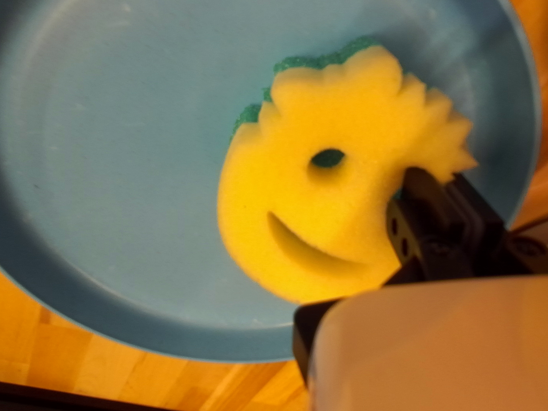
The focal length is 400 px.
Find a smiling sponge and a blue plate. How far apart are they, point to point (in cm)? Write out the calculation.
Smiling sponge: at (348, 123), depth ~ 13.8 cm
Blue plate: at (89, 93), depth ~ 16.5 cm
Gap in the image plane ~ 10.2 cm
Depth gap = 16.5 - 13.8 = 2.7 cm
Total distance = sqrt(gap in the image plane**2 + depth gap**2) = sqrt(10.2**2 + 2.7**2) = 10.6 cm
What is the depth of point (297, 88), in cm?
13.3
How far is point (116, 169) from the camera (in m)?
0.190
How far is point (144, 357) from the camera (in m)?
0.300
